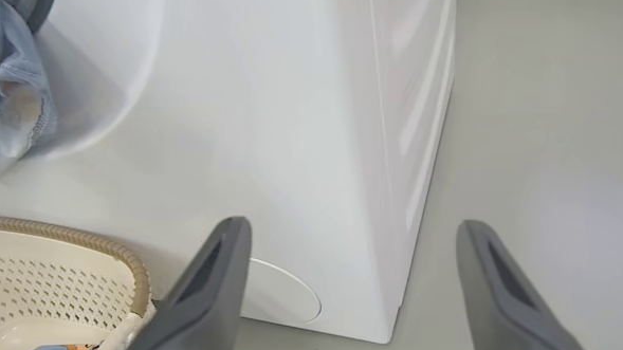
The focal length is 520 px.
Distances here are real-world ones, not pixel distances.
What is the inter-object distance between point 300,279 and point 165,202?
113 mm

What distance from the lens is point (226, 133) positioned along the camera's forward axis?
291 millimetres

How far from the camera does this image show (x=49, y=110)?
325 mm

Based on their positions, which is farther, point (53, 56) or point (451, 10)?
point (451, 10)

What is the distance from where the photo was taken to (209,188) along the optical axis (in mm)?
336

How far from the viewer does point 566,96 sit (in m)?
0.623

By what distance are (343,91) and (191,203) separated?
158 mm

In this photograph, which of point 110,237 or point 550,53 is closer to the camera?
point 110,237

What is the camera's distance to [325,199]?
31.0cm

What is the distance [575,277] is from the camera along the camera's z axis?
461 millimetres

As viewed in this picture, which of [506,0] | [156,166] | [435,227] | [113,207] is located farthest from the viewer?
[506,0]

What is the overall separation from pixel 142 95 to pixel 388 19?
146 millimetres

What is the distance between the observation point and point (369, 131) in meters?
0.289

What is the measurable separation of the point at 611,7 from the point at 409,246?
0.542m

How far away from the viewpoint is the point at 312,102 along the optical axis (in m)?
0.254

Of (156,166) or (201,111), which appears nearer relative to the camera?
(201,111)

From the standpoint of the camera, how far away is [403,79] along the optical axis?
0.360 metres

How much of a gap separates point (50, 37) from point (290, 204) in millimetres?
172

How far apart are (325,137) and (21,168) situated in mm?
253

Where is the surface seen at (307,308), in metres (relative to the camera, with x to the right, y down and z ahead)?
(-0.002, 0.107, 0.421)

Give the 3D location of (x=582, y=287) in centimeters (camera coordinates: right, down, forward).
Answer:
(24.1, 10.0, 45.3)

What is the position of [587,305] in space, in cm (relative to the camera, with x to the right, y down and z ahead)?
(23.9, 11.3, 44.1)

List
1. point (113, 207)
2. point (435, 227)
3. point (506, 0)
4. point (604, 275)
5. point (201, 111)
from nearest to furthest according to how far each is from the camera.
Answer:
point (201, 111), point (113, 207), point (604, 275), point (435, 227), point (506, 0)
